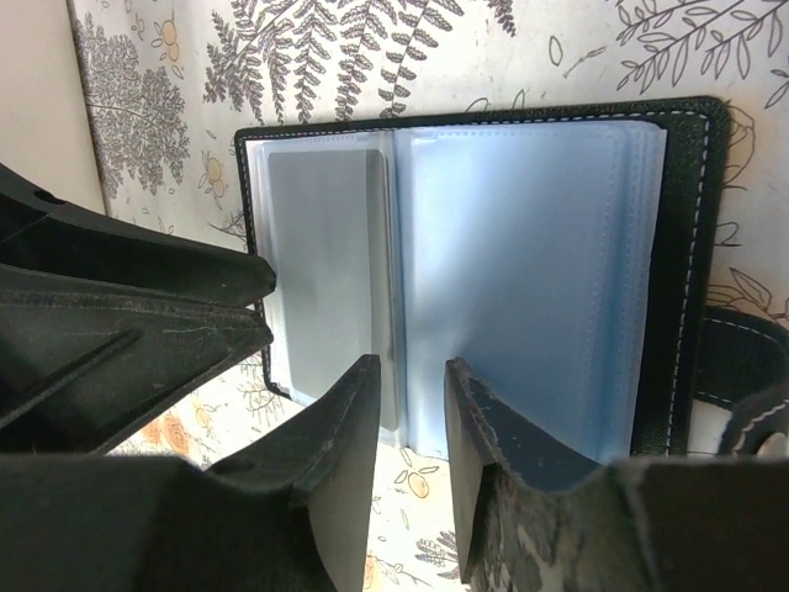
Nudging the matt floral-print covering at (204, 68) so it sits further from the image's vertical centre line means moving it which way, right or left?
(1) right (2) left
2
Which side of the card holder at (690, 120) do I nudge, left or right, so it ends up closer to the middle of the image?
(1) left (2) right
2
